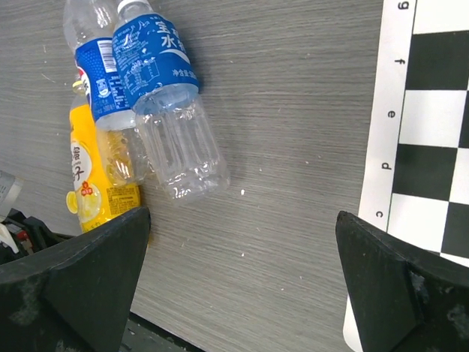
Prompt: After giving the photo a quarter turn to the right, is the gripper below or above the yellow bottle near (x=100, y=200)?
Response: below

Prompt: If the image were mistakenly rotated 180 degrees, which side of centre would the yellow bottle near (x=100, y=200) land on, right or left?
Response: right

